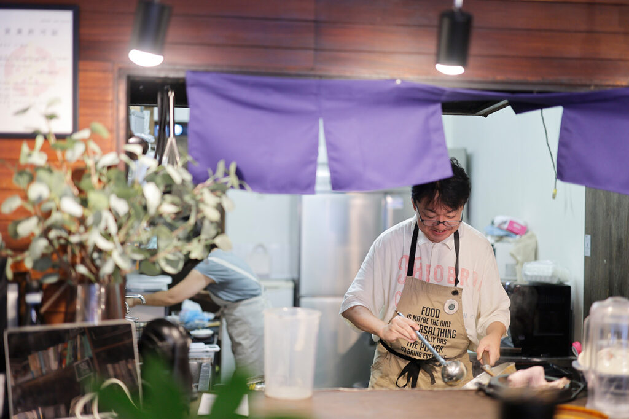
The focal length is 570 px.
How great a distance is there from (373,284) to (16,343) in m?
1.85

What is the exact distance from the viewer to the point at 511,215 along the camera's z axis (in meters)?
5.53

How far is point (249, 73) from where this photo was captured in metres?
2.55

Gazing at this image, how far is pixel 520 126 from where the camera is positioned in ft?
17.1

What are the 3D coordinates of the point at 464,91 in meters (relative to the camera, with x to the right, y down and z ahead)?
(0.67, -0.52, 2.55)

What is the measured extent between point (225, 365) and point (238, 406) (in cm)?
517

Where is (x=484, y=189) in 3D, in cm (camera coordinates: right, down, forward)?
(183, -21, 618)

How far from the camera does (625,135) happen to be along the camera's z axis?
8.78 feet

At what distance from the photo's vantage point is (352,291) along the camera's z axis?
321cm

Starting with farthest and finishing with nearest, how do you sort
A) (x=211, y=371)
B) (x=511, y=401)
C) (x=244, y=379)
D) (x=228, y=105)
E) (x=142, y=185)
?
(x=211, y=371) > (x=228, y=105) > (x=142, y=185) > (x=511, y=401) > (x=244, y=379)

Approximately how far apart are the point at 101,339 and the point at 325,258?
379 centimetres

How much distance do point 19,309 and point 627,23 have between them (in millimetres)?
3023

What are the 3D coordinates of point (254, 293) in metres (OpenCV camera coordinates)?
(-0.47, 0.65, 4.49)

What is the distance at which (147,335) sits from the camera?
2.21 meters

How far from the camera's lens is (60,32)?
2463 millimetres

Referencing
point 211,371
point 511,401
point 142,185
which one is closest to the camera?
point 511,401

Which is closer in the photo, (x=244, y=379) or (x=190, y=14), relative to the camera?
(x=244, y=379)

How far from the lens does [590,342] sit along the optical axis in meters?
2.31

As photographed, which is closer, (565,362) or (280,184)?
(280,184)

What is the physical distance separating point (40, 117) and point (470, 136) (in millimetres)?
4989

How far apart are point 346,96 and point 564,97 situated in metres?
0.99

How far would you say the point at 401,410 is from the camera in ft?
7.30

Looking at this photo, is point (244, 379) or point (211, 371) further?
point (211, 371)
